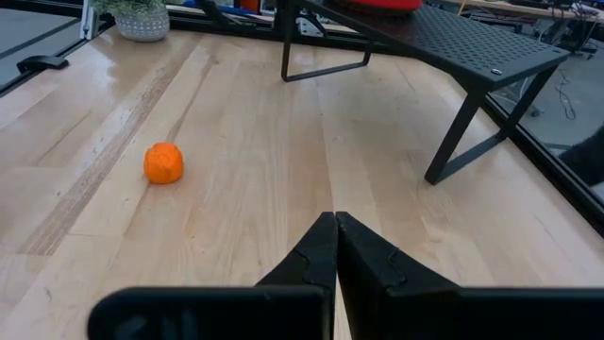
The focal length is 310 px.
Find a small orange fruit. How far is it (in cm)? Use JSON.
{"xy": [162, 164], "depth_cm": 29.8}
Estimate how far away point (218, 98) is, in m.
0.46
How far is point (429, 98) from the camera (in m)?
0.55
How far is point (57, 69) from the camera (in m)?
0.46
